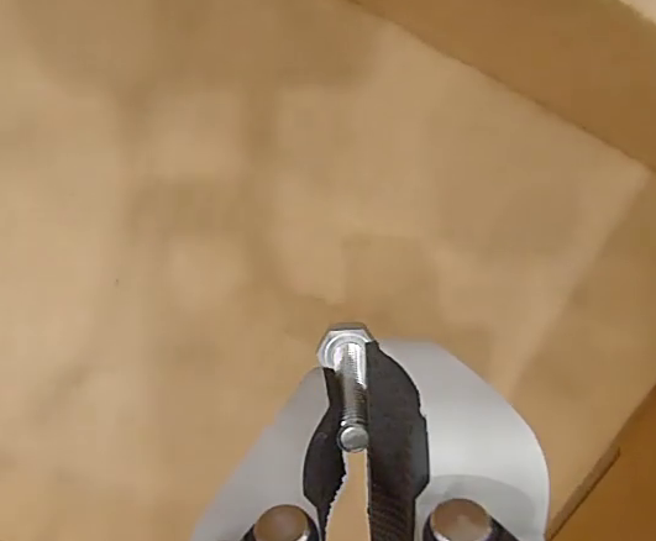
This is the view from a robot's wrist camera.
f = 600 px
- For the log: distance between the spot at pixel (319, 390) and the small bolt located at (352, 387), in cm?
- 0.9 centimeters
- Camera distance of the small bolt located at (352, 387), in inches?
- 5.0 inches
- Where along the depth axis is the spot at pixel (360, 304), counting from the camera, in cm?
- 15.0 centimeters
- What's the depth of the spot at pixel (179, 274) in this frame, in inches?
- 5.8 inches
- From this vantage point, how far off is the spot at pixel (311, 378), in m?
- 0.126 meters
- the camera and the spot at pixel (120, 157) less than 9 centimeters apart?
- No
